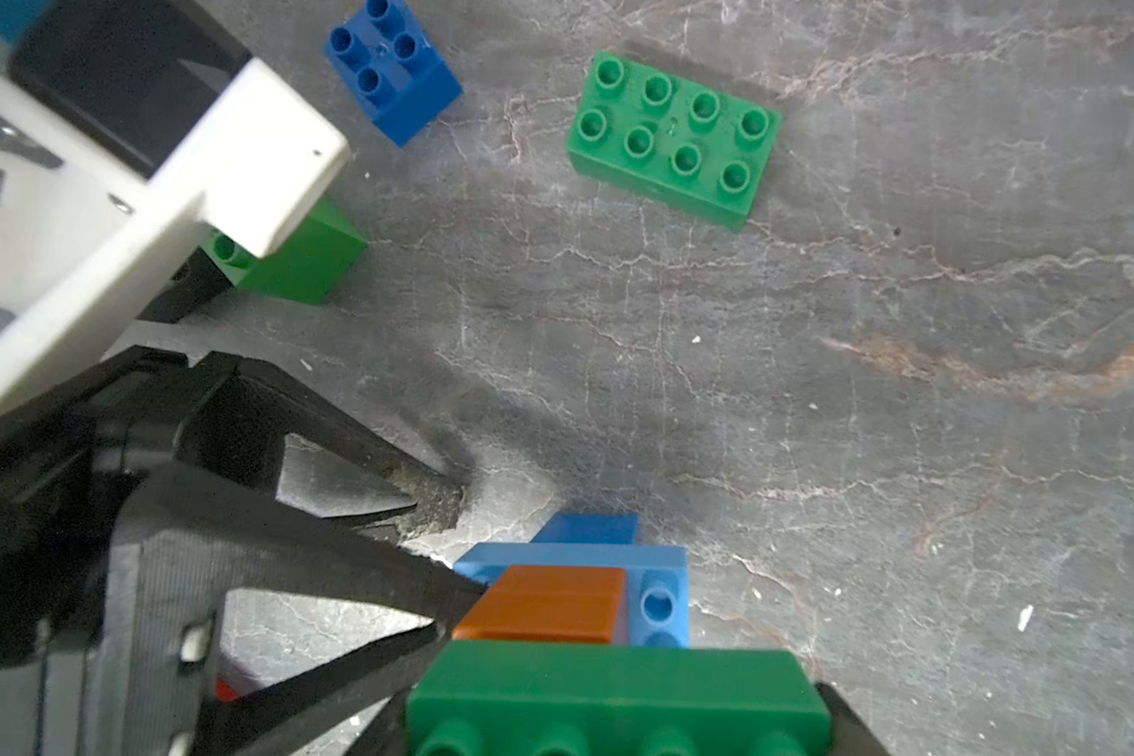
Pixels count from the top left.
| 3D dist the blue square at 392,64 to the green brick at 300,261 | 0.070 m |
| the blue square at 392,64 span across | 0.031 m |
